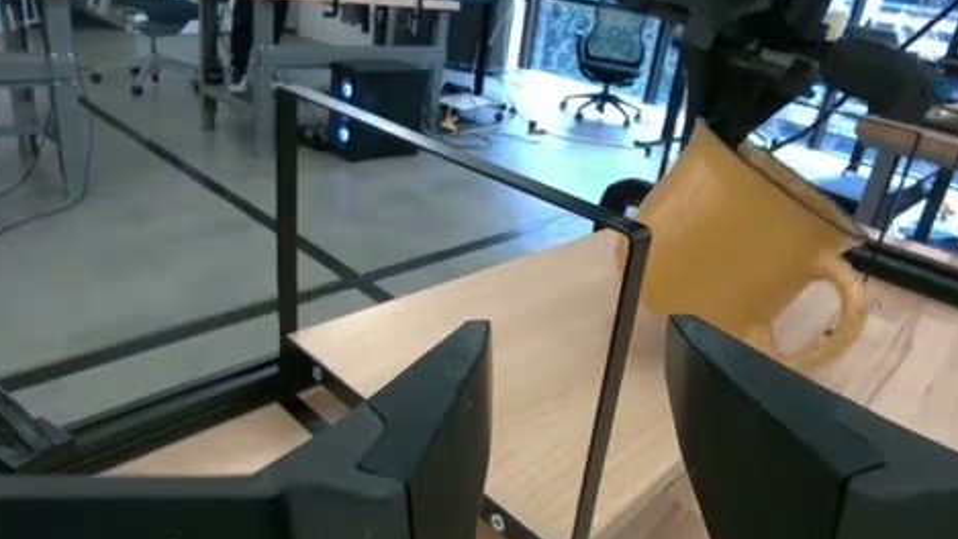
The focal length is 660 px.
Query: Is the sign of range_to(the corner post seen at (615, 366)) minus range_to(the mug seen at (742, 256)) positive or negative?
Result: Negative
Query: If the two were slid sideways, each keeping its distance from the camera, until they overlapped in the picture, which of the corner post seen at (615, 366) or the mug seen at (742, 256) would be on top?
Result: The corner post
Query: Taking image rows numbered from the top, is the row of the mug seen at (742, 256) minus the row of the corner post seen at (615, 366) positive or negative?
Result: Negative
